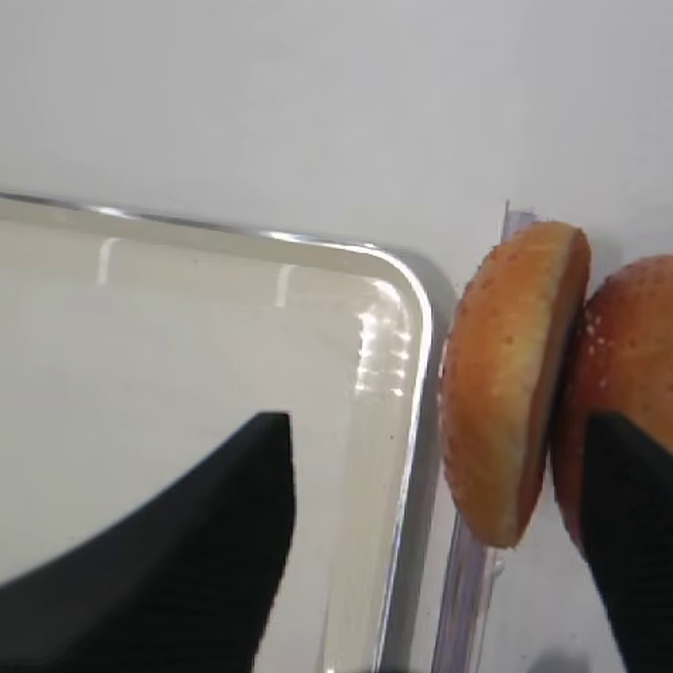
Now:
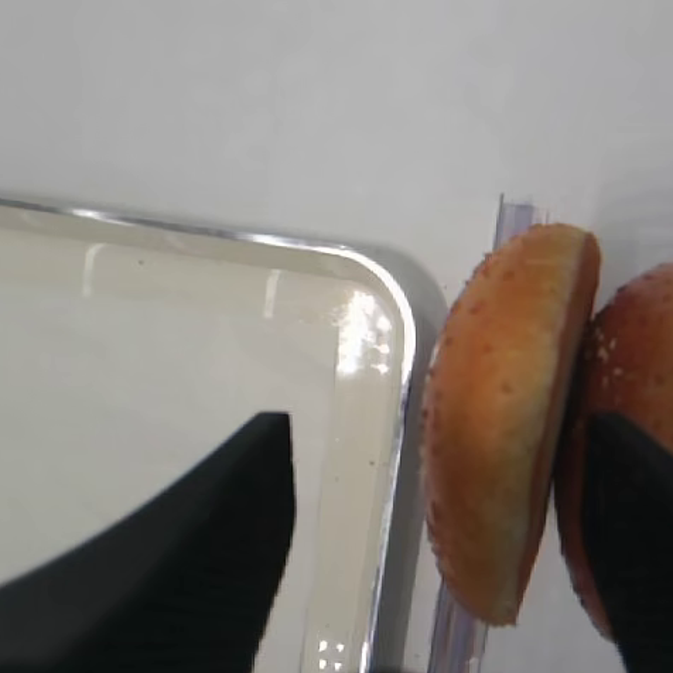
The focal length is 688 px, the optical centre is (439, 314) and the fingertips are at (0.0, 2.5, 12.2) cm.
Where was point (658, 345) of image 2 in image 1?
[633, 318]
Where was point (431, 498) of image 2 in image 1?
[448, 434]
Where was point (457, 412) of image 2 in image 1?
[469, 362]
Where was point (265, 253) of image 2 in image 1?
[288, 250]
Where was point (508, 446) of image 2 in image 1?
[510, 387]
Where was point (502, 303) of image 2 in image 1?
[507, 278]
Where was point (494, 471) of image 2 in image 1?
[498, 407]
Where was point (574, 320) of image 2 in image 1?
[567, 297]
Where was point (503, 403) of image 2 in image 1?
[506, 353]
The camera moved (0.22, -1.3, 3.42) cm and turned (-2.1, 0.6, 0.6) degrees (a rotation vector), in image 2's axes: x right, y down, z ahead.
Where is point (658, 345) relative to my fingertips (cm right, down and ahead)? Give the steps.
Match in image 1: (633, 318)
Lens distortion: small
With the camera's turn undone = (633, 318) rotated by (2.1, -0.6, -0.6) degrees = (625, 291)
Shift in y = 291 - 345 = -54 px
Pixels from centre = 291 - 314 = -23 px
Depth = (focal length * move down - pixels from centre * move ahead) / shift = (688 * (-1.3) - (-23) * 3.42) / (-54) = (-894.4 - (-78.66)) / (-54) = -815.74 / (-54) = 15.1 cm
Right of the camera = (x - centre x) * depth / focal length = (658 - 439) * 15.1 / 688 = 4.8 cm
Down from the camera = (y - centre y) * depth / focal length = (345 - 314) * 15.1 / 688 = 0.7 cm
From the fingertips = (right, down, depth) - fingertips = (4.8, 0.7, 15.1) - (0.0, 2.5, 12.2) = (4.8, -1.8, 2.9) cm
Is that point where the fingertips would close? no
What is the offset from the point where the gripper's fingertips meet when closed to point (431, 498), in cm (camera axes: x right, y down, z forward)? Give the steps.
Match in image 1: (448, 434)
Lens distortion: small
With the camera's turn undone = (448, 434) rotated by (2.1, -0.6, -0.6) degrees = (442, 408)
Shift in y = 408 - 498 = -90 px
Pixels from centre = 408 - 314 = 94 px
Depth = (focal length * move down - pixels from centre * move ahead) / shift = (688 * (-1.3) - 94 * 3.42) / (-90) = (-894.4 - 321.48) / (-90) = -1215.88 / (-90) = 13.5 cm
Right of the camera = (x - centre x) * depth / focal length = (431 - 439) * 13.5 / 688 = -0.2 cm
Down from the camera = (y - centre y) * depth / focal length = (498 - 314) * 13.5 / 688 = 3.6 cm
From the fingertips = (right, down, depth) - fingertips = (-0.2, 3.6, 13.5) - (0.0, 2.5, 12.2) = (-0.2, 1.1, 1.3) cm
Is that point where the fingertips would close? maybe
